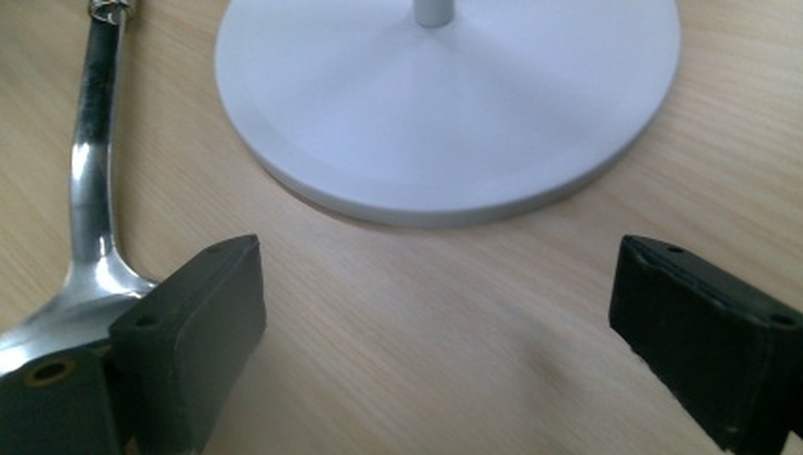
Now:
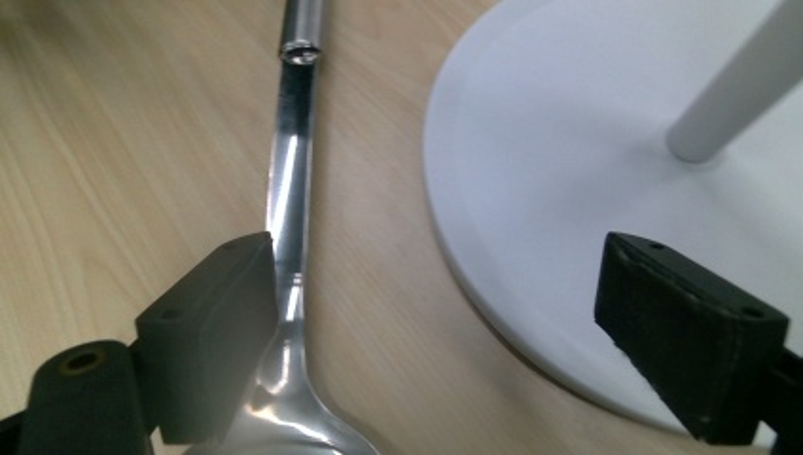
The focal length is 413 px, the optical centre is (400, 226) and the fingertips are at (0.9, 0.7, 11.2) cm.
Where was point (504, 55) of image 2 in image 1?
out of view
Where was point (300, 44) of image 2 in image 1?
[107, 1]
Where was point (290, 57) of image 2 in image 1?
[100, 16]
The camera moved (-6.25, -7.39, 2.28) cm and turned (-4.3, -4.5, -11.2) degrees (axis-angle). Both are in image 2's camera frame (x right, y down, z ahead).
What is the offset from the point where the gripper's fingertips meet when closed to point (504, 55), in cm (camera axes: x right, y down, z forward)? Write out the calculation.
Match in image 1: out of view, so can't triangulate
Estimated depth ≈ 18.3 cm
Right of the camera = (x - centre x) × depth / focal length = (504 - 400) × 18.3 / 413 = 4.6 cm
Down from the camera = (y - centre y) × depth / focal length = (55 - 226) × 18.3 / 413 = -7.6 cm
From the fingertips = (right, down, depth) - fingertips = (4.6, -7.6, 18.3) - (0.9, 0.7, 11.2) = (3.7, -8.3, 7.1) cm
Between the fingers? no
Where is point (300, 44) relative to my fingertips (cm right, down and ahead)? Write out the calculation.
Match in image 1: (107, 1)
Lens distortion: small
With the camera's turn undone = (107, 1) rotated by (4.3, 4.5, 11.2) degrees = (192, -79)
Shift in y = -79 - 44 = -123 px
Pixels from centre = -79 - 226 = -305 px
Depth = (focal length × move down - pixels from centre × move ahead) / shift = (413 × (-7.39) - (-305) × 2.28) / (-123) = (-3052.07 - (-695.4)) / (-123) = -2356.67 / (-123) = 19.2 cm
Right of the camera = (x - centre x) × depth / focal length = (300 - 400) × 19.2 / 413 = -4.6 cm
Down from the camera = (y - centre y) × depth / focal length = (44 - 226) × 19.2 / 413 = -8.5 cm
From the fingertips = (right, down, depth) - fingertips = (-4.6, -8.5, 19.2) - (0.9, 0.7, 11.2) = (-5.5, -9.2, 8.0) cm
Between the fingers? no
